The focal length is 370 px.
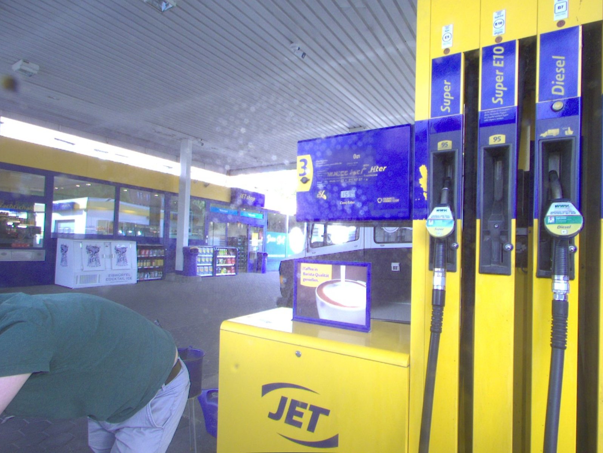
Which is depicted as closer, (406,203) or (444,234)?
(444,234)

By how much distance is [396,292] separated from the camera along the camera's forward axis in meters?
5.32

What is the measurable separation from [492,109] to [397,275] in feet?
14.0

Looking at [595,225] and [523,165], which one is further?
[523,165]

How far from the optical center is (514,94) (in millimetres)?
1105

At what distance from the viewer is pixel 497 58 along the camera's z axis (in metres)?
1.10

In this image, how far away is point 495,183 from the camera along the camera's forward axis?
128 cm

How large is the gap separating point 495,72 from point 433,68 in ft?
0.58

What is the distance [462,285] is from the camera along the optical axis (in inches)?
191

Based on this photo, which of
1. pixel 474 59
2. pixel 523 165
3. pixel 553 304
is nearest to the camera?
pixel 474 59

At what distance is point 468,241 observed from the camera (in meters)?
1.22

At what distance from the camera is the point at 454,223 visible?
1.18 m

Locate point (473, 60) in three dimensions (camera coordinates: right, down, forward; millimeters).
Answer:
(527, -476, 1133)

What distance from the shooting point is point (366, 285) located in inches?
221

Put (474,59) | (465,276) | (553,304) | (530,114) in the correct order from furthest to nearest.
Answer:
1. (465,276)
2. (553,304)
3. (474,59)
4. (530,114)

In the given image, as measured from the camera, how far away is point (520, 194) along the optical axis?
4.28ft

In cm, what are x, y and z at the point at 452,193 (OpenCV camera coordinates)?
(48, -10, 116)

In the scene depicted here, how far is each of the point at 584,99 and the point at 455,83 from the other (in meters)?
0.40

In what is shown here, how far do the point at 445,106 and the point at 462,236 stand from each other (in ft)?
1.33

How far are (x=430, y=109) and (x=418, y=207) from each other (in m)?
0.30

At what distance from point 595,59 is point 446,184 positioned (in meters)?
0.55

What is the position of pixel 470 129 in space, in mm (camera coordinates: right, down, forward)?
(596, -322, 1302)

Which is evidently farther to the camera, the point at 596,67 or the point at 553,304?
the point at 553,304
